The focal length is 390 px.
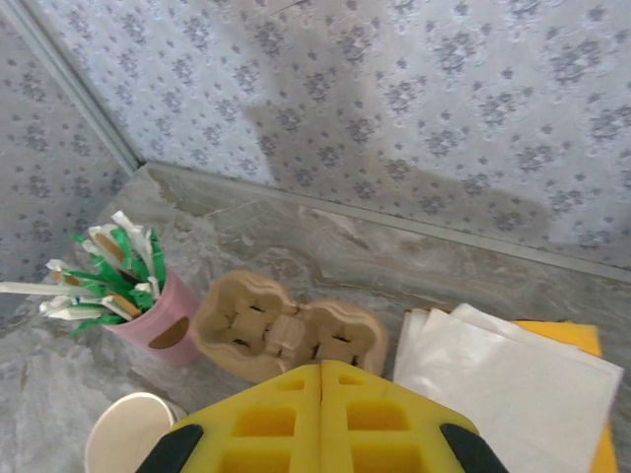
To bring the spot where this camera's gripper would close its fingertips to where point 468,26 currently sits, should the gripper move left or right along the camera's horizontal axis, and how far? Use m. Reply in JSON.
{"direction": "right", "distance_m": 0.154}

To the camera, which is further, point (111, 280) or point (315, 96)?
point (315, 96)

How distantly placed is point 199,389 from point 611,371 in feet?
1.66

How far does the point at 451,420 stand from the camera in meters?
0.06

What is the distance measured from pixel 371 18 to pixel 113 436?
1.718 ft

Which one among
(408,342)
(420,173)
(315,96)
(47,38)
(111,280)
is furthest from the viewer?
(47,38)

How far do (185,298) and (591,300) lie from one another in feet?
1.83

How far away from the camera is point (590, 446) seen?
387mm

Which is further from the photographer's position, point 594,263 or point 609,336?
point 594,263

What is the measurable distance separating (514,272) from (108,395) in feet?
2.05

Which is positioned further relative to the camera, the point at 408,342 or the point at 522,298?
the point at 522,298

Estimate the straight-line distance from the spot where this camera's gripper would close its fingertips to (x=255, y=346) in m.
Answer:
0.39

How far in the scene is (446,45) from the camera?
41.5 centimetres

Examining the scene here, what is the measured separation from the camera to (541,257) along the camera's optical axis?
1.938ft

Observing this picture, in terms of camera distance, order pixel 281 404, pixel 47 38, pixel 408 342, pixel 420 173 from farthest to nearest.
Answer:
pixel 47 38, pixel 420 173, pixel 408 342, pixel 281 404

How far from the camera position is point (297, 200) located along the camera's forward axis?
28.41 inches

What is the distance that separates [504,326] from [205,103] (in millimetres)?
564

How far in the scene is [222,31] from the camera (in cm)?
51.4

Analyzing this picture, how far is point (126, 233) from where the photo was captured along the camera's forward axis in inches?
18.26

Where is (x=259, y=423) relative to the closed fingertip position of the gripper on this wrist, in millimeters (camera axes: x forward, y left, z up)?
(-21, 12, 0)

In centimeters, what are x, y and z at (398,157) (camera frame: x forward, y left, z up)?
(57.4, -12.2, 11.9)

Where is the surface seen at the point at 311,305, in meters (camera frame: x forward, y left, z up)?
(0.441, 0.007, -0.079)

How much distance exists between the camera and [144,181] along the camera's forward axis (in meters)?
0.81

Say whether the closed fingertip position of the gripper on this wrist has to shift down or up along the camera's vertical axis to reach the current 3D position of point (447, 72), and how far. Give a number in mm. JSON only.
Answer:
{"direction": "up", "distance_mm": 224}

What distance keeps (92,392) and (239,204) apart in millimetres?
386

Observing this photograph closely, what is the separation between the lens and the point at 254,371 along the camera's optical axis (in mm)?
428

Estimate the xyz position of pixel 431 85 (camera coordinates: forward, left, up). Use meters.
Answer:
(0.459, -0.137, 0.182)
